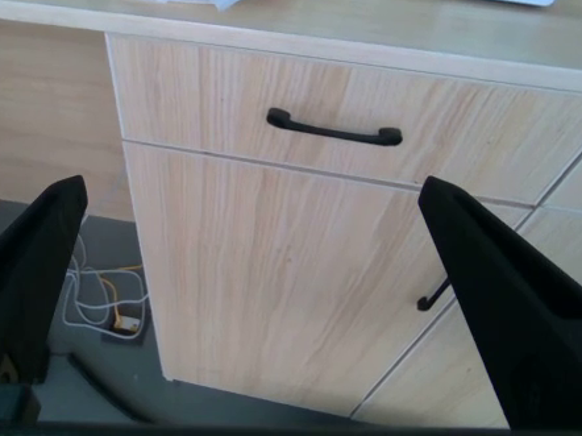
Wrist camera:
At its longest, the cabinet drawer at pixel (495, 137) measures roughly 41.6 centimetres.
